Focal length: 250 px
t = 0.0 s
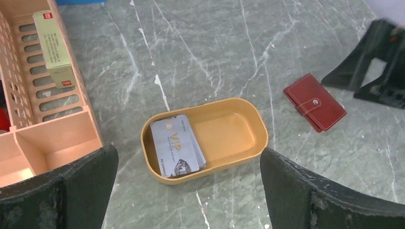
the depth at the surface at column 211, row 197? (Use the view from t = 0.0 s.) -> 37 centimeters.
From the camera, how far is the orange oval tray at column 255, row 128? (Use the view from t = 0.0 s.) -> 41 centimeters.
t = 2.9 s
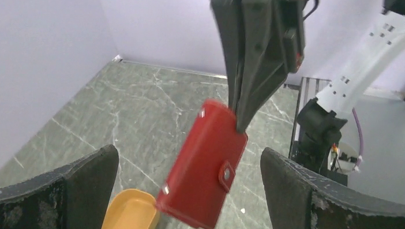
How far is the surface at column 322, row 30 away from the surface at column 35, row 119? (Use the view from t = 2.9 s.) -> 86 centimeters.
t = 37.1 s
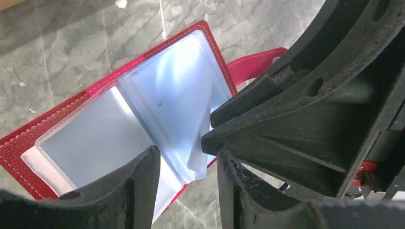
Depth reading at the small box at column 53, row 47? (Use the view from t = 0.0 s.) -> 36 centimeters.
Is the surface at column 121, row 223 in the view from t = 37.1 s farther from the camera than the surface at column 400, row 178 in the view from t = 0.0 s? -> No.
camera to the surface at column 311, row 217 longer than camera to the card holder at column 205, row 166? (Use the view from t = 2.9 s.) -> No.
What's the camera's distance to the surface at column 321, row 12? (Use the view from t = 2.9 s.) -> 67 centimeters.
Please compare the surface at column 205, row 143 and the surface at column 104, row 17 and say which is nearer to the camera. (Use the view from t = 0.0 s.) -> The surface at column 205, row 143.
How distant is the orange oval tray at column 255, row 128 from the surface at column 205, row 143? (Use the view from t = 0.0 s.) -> 9 centimeters.
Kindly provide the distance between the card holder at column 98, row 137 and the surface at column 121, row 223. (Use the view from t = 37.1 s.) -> 9 centimeters.
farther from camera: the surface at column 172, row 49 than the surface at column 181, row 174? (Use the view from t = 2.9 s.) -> Yes.
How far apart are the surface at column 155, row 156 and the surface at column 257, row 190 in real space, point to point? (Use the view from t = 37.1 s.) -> 6 centimeters.
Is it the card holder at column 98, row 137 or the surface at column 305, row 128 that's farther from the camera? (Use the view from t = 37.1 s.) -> The card holder at column 98, row 137.
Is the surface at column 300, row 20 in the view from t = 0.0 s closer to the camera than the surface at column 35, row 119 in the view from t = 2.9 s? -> Yes.
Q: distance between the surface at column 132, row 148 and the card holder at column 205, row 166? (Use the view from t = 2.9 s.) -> 49 centimeters.
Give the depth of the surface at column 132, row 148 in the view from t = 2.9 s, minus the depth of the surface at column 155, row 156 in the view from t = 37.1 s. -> 53 centimeters.
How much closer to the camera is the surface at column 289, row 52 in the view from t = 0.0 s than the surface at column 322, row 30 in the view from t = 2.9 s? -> 16 centimeters.
